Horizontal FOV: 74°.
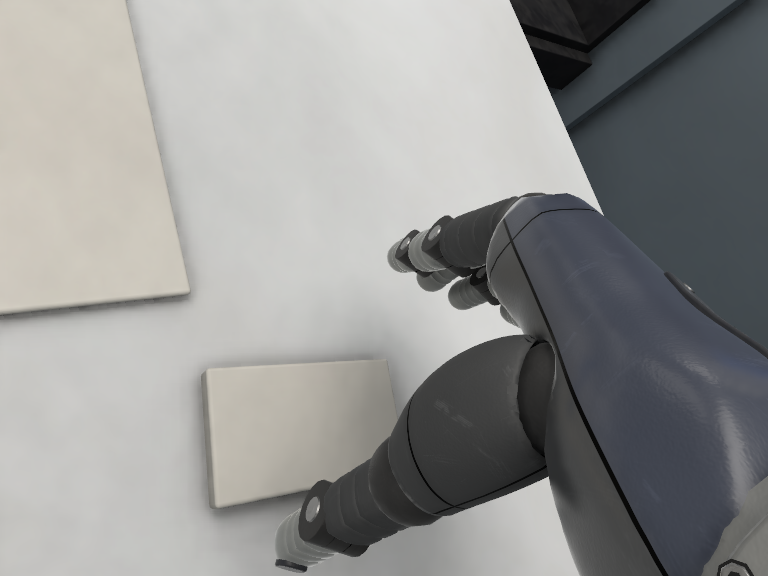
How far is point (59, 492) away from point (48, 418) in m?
0.029

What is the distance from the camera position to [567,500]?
0.081 metres

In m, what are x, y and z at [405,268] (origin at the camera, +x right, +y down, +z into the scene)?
(0.009, -0.008, 0.212)

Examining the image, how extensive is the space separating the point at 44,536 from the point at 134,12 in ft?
0.892

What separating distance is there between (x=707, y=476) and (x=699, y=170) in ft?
3.900

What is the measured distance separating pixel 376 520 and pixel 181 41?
0.296 m

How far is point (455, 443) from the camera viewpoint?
0.333 ft

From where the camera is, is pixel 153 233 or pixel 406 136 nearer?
pixel 153 233

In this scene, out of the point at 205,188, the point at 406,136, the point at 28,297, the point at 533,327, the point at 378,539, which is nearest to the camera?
the point at 533,327

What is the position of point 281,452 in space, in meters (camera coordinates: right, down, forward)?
(-0.047, 0.076, 0.236)

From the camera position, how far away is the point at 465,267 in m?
0.178

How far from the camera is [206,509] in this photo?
222mm

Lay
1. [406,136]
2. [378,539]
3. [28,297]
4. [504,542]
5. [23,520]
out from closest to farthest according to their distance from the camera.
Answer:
[378,539]
[23,520]
[28,297]
[504,542]
[406,136]

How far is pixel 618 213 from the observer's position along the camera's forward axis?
1196 millimetres

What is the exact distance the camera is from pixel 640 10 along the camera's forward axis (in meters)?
1.076

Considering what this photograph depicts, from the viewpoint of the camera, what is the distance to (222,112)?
30.3 cm

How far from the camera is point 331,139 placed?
343 mm

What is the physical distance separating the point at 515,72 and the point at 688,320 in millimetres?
490

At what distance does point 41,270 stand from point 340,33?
10.89 inches

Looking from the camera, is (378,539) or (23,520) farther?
(23,520)

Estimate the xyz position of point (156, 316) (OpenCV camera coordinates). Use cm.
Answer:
(-10.6, 1.3, 24.0)

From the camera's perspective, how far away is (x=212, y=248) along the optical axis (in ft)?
0.879

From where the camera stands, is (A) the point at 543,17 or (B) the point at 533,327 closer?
(B) the point at 533,327
